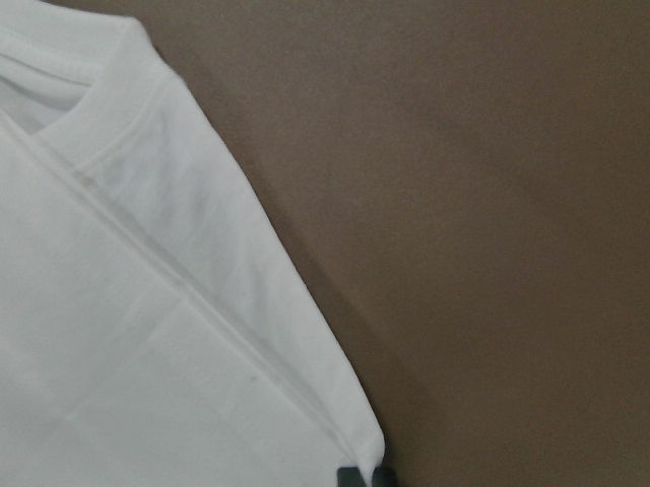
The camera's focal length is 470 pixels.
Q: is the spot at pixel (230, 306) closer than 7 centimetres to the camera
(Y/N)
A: N.
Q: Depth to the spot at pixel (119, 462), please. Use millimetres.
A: 176
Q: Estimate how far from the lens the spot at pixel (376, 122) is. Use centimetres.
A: 16.7
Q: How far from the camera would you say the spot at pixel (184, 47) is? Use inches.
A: 7.1
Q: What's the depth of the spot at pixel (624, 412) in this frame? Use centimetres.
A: 15.1
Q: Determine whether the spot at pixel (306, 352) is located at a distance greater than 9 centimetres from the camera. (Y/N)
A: Y.
